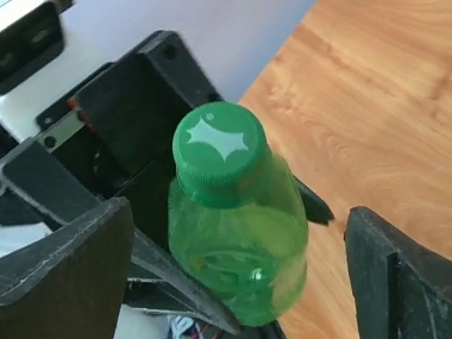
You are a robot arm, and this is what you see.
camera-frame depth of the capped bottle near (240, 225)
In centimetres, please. 18 cm
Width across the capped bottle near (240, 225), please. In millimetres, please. 53 mm
